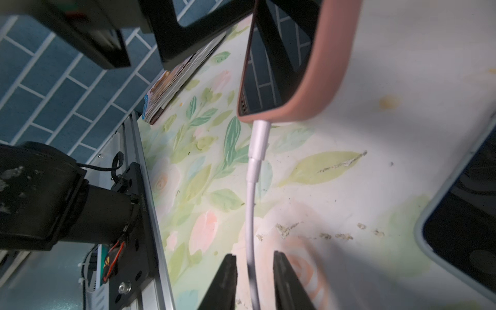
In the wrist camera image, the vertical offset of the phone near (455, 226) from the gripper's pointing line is 0.02 meters up.
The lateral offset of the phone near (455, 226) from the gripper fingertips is 0.10 meters right.
